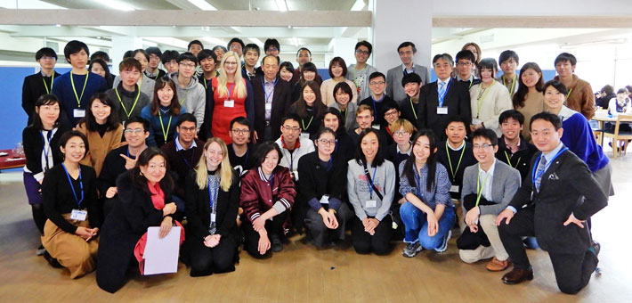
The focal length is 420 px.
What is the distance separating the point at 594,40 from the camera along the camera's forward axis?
9570 millimetres

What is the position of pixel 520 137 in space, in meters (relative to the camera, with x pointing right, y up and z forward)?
(1.79, 0.12, 3.65)

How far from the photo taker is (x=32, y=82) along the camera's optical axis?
4047 mm

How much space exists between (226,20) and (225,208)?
2839mm

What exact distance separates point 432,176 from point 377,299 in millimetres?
1093

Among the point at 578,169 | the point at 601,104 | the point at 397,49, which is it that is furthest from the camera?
the point at 601,104

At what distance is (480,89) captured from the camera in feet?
12.9

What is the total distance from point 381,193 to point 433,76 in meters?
3.86

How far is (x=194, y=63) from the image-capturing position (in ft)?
12.3

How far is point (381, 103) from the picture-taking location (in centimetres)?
414

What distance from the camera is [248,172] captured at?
3354mm

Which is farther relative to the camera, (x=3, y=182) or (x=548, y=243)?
(x=3, y=182)

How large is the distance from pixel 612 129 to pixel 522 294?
7.08m

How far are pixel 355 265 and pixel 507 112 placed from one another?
1746 millimetres

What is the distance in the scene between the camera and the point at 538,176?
8.93ft

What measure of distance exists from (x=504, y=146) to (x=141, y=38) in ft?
28.9

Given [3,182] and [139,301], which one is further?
[3,182]

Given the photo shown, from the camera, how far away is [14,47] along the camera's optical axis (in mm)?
10070

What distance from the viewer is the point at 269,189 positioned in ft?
10.8

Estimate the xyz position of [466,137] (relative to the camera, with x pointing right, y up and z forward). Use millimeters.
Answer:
(1393, 127, 3836)

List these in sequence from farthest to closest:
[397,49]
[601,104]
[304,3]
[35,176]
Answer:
[601,104]
[304,3]
[397,49]
[35,176]

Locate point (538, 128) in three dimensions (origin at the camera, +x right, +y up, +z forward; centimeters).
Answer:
(141, 14, 263)

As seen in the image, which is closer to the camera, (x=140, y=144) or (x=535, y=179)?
(x=535, y=179)
